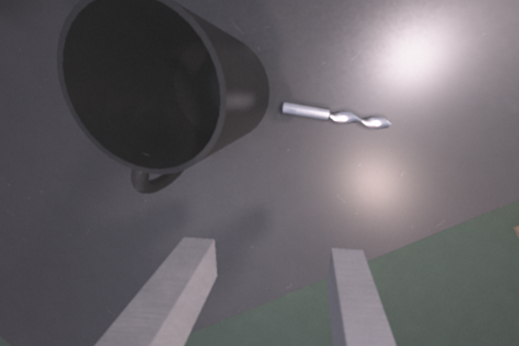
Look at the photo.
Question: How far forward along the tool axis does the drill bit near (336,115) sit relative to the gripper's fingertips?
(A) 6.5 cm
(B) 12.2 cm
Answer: (B)

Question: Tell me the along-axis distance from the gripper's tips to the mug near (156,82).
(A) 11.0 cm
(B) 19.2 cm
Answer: (A)

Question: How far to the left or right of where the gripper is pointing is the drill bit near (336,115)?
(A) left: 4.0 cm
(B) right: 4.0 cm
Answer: (B)

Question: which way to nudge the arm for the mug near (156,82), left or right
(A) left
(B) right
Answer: (A)

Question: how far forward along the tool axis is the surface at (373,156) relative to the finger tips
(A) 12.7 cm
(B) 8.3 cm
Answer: (A)

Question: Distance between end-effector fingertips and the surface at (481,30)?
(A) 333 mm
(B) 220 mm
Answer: (B)

